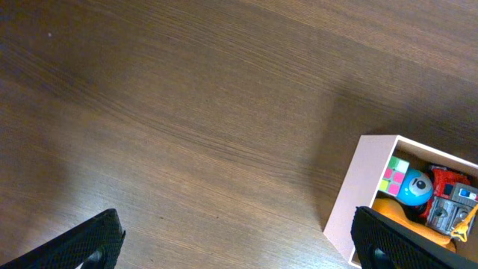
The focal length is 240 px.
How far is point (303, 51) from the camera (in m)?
0.432
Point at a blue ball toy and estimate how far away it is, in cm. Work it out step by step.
Position in the image: (415, 193)
Endpoints: (410, 205), (423, 173)
Size in the image = √((423 − 410)² + (205 − 173)²) = 35 px
Real size ≈ 5.4 cm
Distance = focal length × real size ÷ size in the image = 240 × 5.4 ÷ 35 = 37.0 cm
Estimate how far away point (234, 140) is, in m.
0.431
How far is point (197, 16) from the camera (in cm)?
43.6
